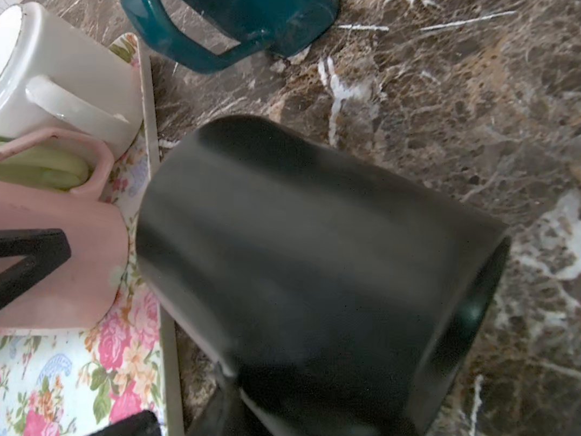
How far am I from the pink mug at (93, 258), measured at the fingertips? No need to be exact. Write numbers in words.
seventeen centimetres
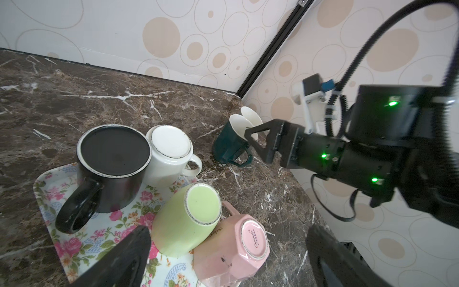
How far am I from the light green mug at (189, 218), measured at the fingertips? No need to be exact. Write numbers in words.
twelve centimetres
